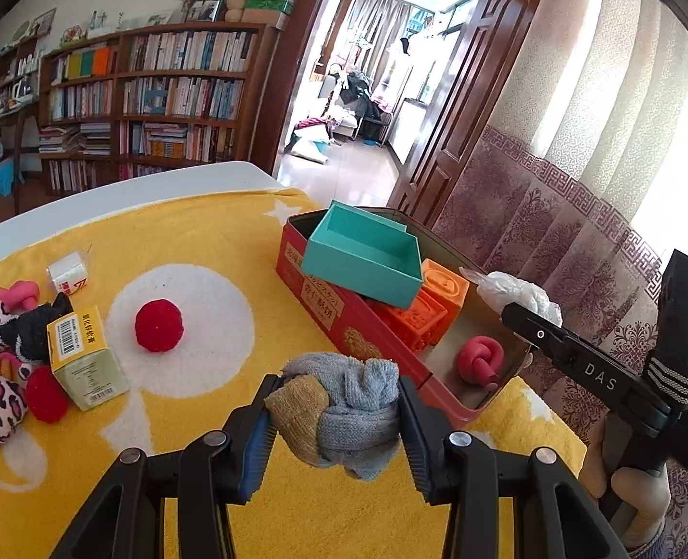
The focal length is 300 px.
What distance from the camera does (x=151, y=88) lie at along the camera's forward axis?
104.2 cm

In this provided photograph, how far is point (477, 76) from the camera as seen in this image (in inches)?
36.12

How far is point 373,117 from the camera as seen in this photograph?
3.992 metres

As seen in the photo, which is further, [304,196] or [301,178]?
[301,178]

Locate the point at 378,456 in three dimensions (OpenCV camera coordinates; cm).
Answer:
(1.3, 6.3, 9.2)

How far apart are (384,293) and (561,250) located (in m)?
0.468

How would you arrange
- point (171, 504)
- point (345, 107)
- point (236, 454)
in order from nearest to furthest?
point (236, 454)
point (171, 504)
point (345, 107)

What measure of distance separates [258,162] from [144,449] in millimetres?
1598

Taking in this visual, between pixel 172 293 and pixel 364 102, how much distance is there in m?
4.479

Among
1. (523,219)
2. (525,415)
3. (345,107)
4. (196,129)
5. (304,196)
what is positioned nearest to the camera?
(525,415)

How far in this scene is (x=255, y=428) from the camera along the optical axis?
78mm

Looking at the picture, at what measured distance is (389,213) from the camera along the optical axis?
0.340m

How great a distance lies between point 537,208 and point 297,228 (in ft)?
1.702

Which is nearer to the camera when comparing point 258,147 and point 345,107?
point 258,147

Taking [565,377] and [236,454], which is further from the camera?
[565,377]

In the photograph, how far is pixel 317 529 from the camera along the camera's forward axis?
13.2 centimetres

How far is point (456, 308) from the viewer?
257 millimetres

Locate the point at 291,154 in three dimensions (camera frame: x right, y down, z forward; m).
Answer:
(-0.537, -1.314, 2.853)

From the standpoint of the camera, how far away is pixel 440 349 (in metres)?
0.283

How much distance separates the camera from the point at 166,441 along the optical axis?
0.149 metres

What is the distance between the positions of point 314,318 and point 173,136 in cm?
150.9

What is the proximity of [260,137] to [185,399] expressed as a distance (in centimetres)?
152.6

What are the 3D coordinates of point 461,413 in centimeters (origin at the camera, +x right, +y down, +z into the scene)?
(7.7, 8.5, 16.6)
